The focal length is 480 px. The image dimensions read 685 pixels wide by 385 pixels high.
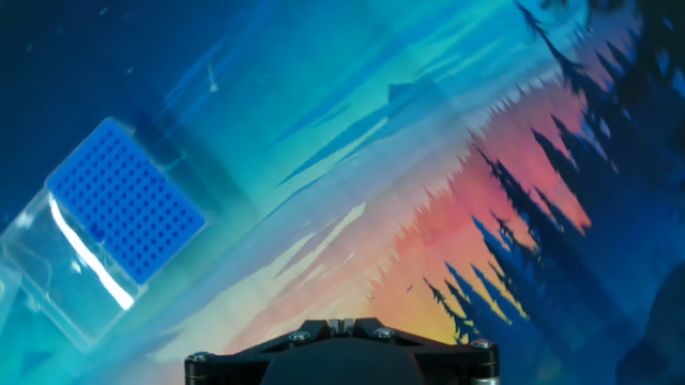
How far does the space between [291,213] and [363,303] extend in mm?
106

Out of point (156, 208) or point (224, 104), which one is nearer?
point (156, 208)

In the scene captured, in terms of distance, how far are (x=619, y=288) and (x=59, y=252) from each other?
1.683 ft

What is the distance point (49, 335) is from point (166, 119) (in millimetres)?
232

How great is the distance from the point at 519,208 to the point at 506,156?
0.047 meters

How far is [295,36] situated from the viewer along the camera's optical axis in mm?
438

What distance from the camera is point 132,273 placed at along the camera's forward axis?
1.371 ft

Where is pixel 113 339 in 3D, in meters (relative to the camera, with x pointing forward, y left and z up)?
(0.454, 0.218, -0.131)

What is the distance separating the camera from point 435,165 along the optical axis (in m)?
0.437

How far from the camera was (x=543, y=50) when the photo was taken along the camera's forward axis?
42.9 cm

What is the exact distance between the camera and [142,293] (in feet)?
1.480

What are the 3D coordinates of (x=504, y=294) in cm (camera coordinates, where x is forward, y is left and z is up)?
(43.9, -14.3, -8.6)

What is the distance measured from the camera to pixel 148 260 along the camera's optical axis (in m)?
0.416

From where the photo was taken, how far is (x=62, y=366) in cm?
45.7

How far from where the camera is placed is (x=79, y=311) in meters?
0.454

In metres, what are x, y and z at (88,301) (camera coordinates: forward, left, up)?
(0.453, 0.241, -0.095)

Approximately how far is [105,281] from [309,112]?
0.247m

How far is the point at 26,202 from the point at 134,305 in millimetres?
140

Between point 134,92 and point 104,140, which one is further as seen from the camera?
point 134,92

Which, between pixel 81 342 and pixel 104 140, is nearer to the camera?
pixel 104 140

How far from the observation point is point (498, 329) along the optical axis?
44.1cm
